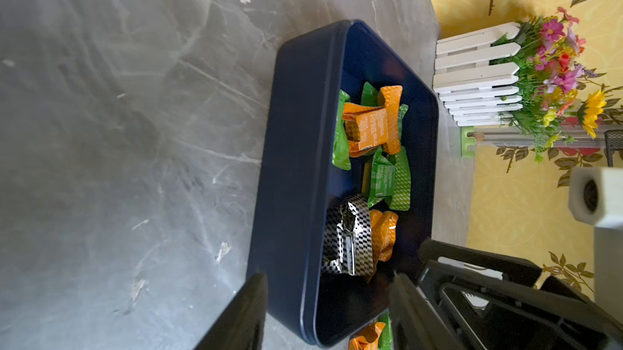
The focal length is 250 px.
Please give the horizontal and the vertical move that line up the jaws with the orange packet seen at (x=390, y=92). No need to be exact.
right 7 cm, then up 2 cm
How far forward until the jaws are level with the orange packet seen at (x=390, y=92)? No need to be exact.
approx. 19 cm
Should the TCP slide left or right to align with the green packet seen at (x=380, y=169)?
right
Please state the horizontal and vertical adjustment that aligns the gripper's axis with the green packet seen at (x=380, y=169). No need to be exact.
right 6 cm, then down 5 cm
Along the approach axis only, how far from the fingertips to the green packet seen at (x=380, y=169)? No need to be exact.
approx. 16 cm
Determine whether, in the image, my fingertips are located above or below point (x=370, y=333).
above
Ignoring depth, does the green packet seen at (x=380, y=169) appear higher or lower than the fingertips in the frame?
higher
